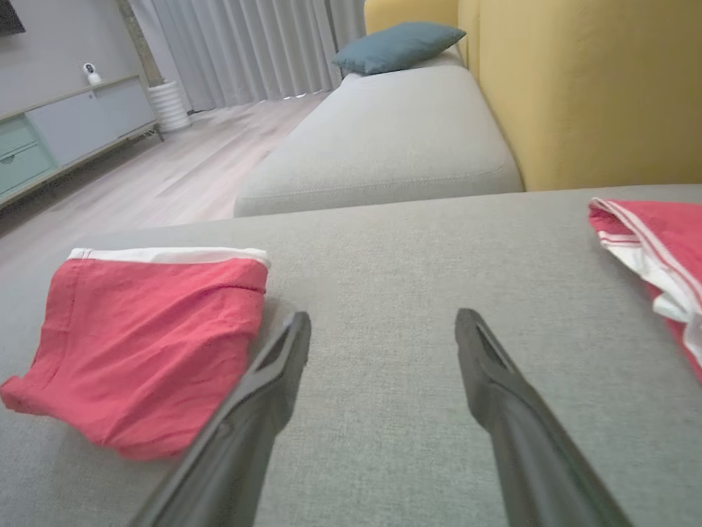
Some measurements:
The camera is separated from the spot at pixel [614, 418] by 0.19m.
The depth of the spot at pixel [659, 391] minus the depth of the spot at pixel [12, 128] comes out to -1.82m.
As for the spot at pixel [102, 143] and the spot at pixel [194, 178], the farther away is the spot at pixel [102, 143].
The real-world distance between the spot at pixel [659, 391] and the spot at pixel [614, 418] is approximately 0.04m.
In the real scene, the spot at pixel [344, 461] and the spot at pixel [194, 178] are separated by 2.15m, point to point.
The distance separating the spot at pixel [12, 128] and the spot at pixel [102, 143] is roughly 0.56m.
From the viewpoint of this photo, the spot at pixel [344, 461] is 0.21m away.
